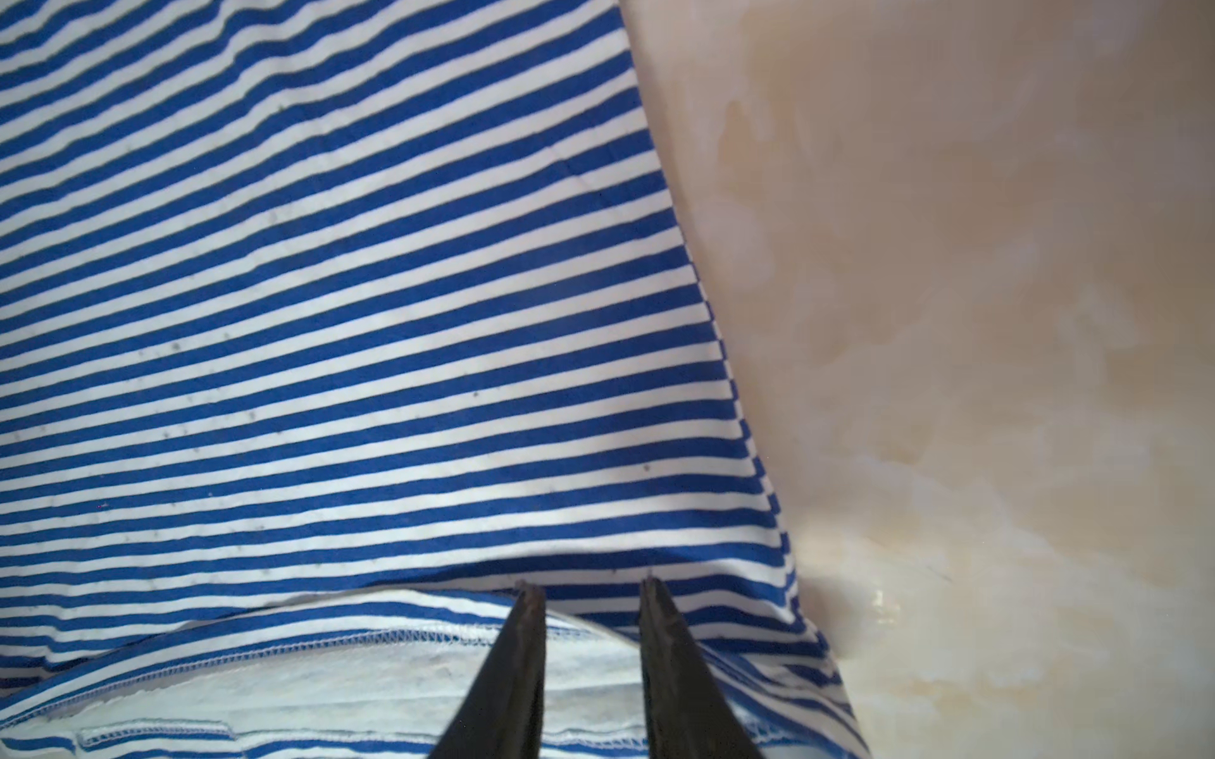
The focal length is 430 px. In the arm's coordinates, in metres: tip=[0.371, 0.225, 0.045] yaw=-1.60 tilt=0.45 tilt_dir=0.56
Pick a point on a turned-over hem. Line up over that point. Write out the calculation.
Turned-over hem: pixel (380, 615)
Where the gripper would land: (616, 532)
Error right in the picture ≈ -0.085 m
Error up in the picture ≈ -0.038 m
Picture right, in the arm's axes = (cos(yaw), sin(yaw)) = (cos(-1.60), sin(-1.60)) = (-0.029, -1.000)
Picture up, in the arm's axes = (-sin(yaw), cos(yaw)) = (1.000, -0.029)
Move = error right × picture right + error up × picture up = -0.085 × (-0.029, -1.000) + (-0.038) × (1.000, -0.029) = (-0.036, 0.086) m
Goal = tip + move = (0.371, 0.225) + (-0.036, 0.086) = (0.335, 0.311) m
Length of the move = √((-0.036)² + 0.086²) = 0.093 m
Already lined up (within 0.02 m)? 0.093 ≥ 0.02, so no
